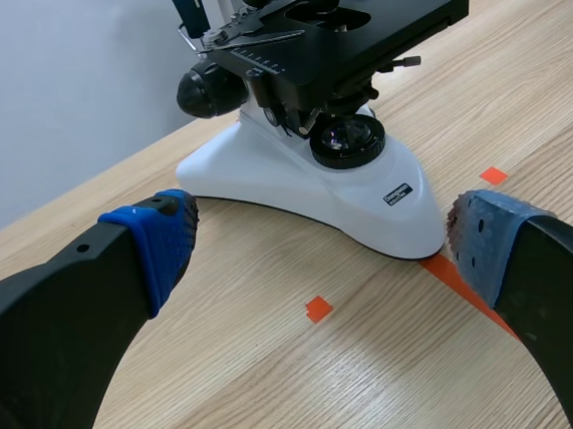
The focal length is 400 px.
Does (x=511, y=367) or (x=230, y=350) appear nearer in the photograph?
(x=511, y=367)

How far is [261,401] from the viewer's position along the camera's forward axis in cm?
28.7

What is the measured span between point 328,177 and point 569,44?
0.409 metres

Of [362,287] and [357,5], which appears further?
[362,287]

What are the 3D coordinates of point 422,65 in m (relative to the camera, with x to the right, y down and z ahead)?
(0.191, -0.208, 0.544)

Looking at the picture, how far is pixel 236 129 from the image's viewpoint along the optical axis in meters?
0.433

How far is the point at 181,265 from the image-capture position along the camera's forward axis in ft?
0.387

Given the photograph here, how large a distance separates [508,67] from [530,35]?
8.7cm

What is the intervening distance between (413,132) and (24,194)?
47.56 inches

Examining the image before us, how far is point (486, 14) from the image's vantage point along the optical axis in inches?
23.63

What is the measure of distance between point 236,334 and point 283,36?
0.233 meters

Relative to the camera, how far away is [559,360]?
8.5 centimetres

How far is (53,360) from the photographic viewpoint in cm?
7.3

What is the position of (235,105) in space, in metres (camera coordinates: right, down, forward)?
(-0.049, -0.105, 0.381)

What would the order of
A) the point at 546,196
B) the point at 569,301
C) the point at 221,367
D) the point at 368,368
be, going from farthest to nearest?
the point at 546,196 → the point at 221,367 → the point at 368,368 → the point at 569,301

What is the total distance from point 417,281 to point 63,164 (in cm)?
124.6

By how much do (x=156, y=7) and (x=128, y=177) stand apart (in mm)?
947

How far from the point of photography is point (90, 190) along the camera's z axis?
0.539 meters

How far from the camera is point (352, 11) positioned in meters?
0.268

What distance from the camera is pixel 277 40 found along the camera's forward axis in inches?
10.28

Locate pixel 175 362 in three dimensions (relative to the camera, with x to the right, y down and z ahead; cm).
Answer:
(-9.2, 12.3, 32.7)

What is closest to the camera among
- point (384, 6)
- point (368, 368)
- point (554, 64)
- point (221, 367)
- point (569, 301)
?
point (569, 301)

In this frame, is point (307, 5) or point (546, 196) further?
point (546, 196)
